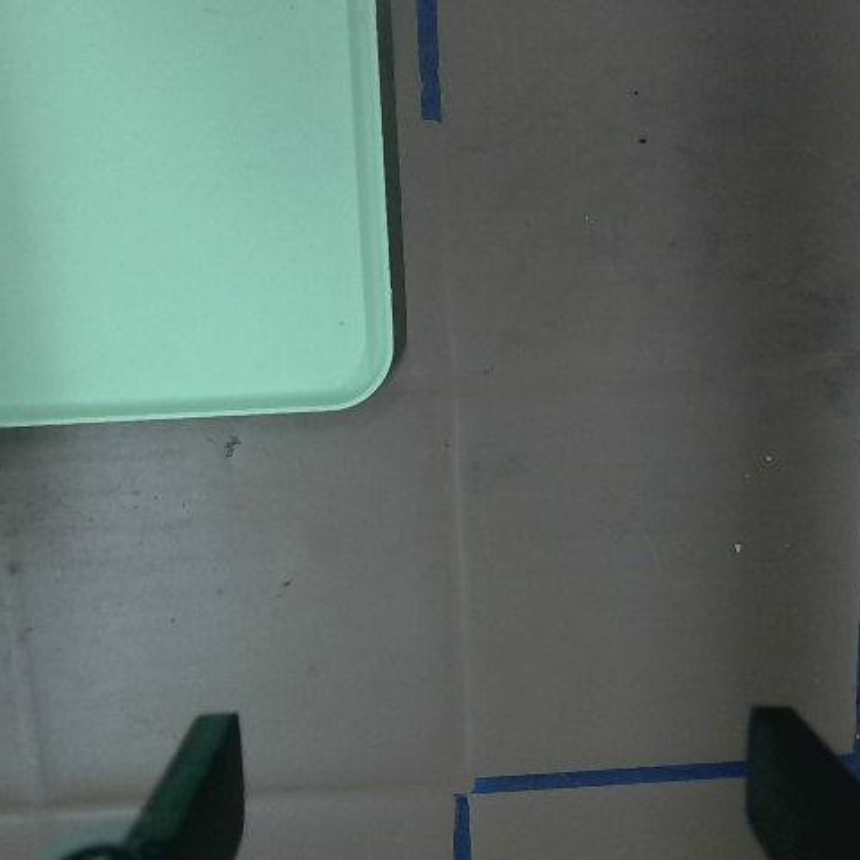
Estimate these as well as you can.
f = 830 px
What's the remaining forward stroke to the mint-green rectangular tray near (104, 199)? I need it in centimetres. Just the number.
27.6
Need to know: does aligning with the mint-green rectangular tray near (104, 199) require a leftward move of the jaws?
yes
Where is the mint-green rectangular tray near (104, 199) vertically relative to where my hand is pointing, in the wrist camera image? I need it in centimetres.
up 14.8
